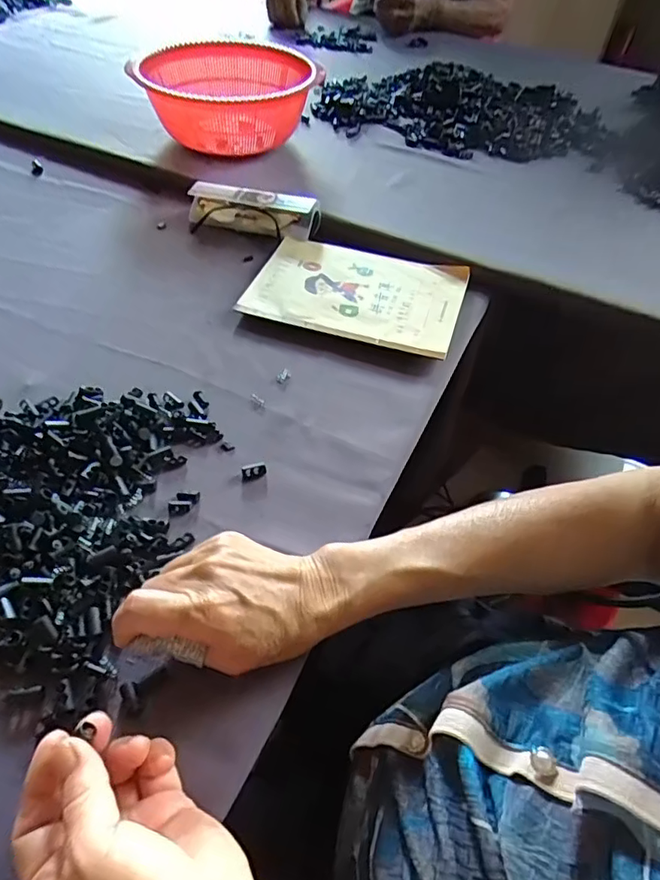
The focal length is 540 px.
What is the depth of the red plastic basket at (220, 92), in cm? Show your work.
Opposite edges: (124, 70), (316, 70)
Real size ≈ 25.7 cm
Apparent size = 316 - 124 = 192 px
Distance from the camera = focal length · real size / apparent size = 540 · 25.7 / 192 = 72.3 cm
